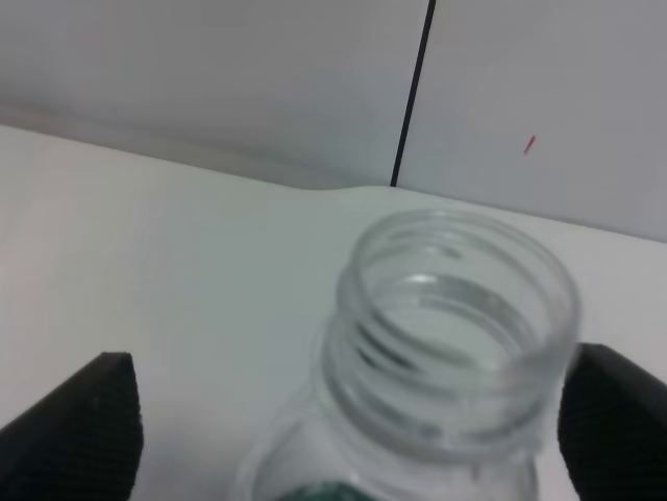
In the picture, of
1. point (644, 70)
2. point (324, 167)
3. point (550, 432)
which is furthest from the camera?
point (324, 167)

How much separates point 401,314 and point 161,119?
0.692 feet

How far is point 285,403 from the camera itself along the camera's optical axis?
0.271 m

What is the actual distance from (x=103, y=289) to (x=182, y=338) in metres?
0.052

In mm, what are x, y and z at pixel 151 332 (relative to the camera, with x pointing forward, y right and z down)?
(295, -84, 36)

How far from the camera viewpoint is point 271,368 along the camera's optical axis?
285mm

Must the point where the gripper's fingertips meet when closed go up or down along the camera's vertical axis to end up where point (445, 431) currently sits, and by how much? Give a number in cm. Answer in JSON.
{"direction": "down", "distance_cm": 4.4}

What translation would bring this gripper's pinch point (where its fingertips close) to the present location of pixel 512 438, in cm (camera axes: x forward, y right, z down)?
(15.1, 7.3, 4.8)

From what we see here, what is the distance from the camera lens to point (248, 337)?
0.983 ft

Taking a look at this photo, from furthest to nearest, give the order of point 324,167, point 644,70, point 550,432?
point 324,167 > point 644,70 > point 550,432

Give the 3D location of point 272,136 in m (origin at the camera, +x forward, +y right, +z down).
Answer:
(0.410, -0.038, -0.077)

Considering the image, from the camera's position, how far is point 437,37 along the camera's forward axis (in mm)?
349

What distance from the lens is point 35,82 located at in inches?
16.24

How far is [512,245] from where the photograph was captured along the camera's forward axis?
0.387 m

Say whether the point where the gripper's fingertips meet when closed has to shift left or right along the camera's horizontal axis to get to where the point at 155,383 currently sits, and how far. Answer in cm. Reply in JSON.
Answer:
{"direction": "left", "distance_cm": 8.0}

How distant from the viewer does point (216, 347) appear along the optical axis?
292 millimetres

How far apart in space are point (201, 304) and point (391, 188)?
0.539 ft

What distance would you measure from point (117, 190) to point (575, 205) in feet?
0.934

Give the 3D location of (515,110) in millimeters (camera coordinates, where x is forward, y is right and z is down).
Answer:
(367, 107, -84)

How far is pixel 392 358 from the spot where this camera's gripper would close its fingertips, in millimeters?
182

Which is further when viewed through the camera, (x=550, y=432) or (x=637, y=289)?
(x=637, y=289)

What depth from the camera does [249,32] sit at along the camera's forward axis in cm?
36.7

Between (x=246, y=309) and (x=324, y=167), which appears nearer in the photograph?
(x=246, y=309)

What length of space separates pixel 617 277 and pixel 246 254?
0.217m

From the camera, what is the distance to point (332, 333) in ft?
1.011

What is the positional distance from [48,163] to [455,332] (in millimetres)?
270
